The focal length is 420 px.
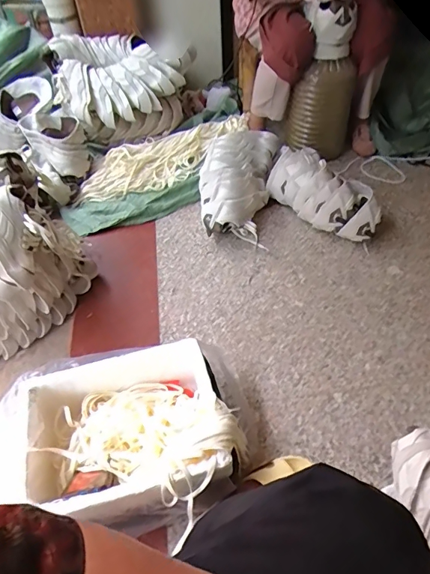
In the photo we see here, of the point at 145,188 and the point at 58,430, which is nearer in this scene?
the point at 58,430

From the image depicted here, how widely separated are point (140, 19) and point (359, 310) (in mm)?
1068

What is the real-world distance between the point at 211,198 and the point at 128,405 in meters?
0.61

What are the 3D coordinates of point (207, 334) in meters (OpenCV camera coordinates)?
(-0.019, 0.115, 1.022)

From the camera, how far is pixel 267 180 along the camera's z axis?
4.039ft

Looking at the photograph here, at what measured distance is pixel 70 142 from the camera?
4.422 ft

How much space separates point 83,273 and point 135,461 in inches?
23.41

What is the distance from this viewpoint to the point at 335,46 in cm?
115.3

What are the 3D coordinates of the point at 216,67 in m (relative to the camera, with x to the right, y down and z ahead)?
(0.007, -0.800, 1.538)

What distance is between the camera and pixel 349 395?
2.957 feet

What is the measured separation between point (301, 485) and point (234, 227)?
84.4cm

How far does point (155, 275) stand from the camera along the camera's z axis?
1.15 metres

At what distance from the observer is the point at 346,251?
115.9 cm

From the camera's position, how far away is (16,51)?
4.907ft

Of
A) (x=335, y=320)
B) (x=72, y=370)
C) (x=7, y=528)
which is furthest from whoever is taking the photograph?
(x=335, y=320)

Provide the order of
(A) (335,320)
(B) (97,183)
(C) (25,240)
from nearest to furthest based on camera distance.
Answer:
(C) (25,240), (A) (335,320), (B) (97,183)

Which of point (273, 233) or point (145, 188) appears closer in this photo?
point (273, 233)

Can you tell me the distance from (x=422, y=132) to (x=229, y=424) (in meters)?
1.26

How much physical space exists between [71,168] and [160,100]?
0.37m

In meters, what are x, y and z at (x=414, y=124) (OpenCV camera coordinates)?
(0.685, -0.556, 1.449)

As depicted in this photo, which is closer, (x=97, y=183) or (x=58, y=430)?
(x=58, y=430)

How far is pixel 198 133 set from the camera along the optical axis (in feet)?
4.62

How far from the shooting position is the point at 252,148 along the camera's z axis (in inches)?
50.96
